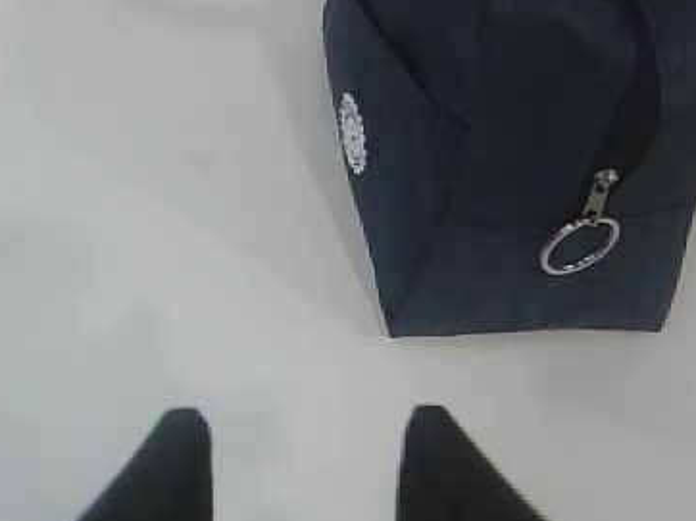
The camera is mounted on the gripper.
tool tip to the bag at 537,87	22.2 centimeters
the white round emblem at 350,133 distance from viewpoint	41.1 centimeters
the white round emblem at 350,133 horizontal offset from tool tip	2.4 centimeters right
